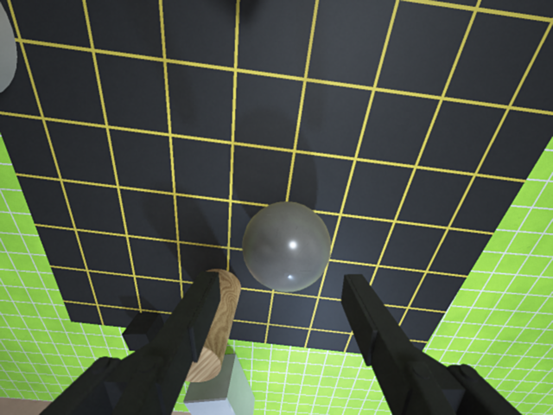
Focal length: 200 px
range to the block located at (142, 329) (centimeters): 22
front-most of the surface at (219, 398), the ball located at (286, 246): ball located at (286, 246)
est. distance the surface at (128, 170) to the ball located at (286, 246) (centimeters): 15
